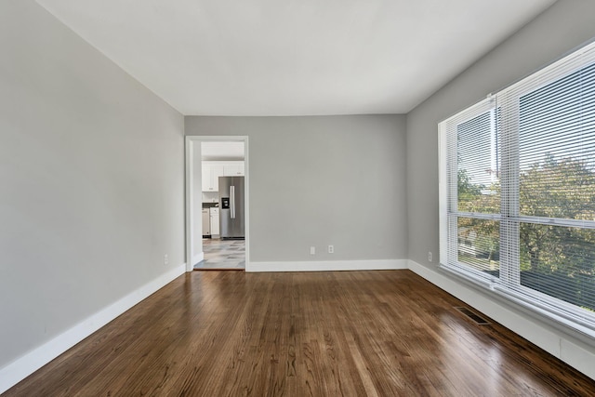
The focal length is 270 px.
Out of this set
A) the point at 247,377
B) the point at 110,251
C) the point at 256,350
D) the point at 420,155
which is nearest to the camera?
the point at 247,377

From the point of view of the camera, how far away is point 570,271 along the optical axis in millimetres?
1860

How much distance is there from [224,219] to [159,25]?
6.39m

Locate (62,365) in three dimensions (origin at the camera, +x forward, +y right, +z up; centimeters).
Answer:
(188, -162, -116)

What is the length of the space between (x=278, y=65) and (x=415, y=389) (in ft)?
9.34

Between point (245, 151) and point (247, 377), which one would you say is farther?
point (245, 151)

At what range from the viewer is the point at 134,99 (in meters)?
3.02

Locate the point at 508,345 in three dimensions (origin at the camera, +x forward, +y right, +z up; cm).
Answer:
(207, 160, -112)

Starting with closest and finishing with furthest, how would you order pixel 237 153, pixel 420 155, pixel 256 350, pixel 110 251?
pixel 256 350
pixel 110 251
pixel 420 155
pixel 237 153

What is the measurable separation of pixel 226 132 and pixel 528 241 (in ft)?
13.0

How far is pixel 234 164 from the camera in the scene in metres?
8.72

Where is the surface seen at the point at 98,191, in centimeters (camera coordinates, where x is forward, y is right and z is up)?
(244, -179, 7)

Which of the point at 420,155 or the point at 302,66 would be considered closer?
the point at 302,66

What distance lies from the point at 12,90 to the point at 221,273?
326 cm

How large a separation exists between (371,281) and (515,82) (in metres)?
2.73

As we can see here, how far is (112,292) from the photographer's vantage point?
2602mm

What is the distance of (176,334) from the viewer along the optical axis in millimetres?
2324

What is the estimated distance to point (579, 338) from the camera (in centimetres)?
175

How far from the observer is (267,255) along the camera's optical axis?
14.4ft

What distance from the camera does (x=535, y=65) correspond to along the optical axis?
82.0 inches

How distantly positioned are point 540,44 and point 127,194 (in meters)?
3.87

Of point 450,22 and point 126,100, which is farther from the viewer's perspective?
point 126,100

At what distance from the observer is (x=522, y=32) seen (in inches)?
85.2
